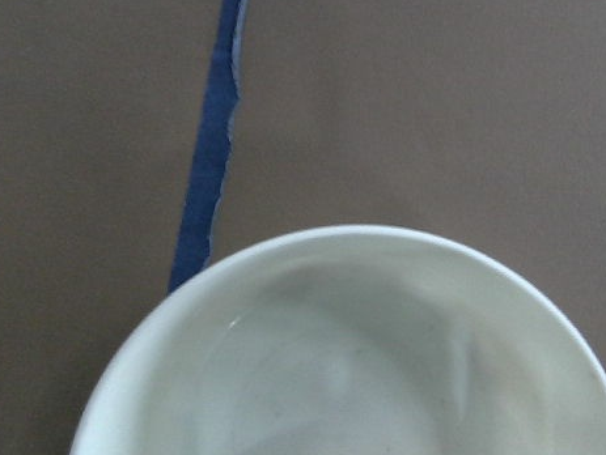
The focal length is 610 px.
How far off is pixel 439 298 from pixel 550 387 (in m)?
0.04

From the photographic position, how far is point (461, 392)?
0.17 meters

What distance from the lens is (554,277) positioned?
17.7 cm

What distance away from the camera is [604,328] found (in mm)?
178

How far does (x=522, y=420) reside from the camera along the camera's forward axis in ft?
0.54

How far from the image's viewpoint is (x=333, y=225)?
0.575 ft

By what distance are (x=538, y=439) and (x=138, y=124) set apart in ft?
0.46

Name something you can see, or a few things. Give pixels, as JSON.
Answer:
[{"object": "round glossy white bowl", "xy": [352, 232]}]

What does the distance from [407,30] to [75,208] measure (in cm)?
10.7

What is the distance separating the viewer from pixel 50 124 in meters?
0.17

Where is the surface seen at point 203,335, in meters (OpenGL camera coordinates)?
(-0.026, -0.028, -0.164)

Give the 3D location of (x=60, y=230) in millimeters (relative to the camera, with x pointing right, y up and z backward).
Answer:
(-67, -1, -174)

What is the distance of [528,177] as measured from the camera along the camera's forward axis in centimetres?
17.6

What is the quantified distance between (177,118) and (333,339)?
7.6cm

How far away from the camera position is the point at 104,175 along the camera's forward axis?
17.3cm
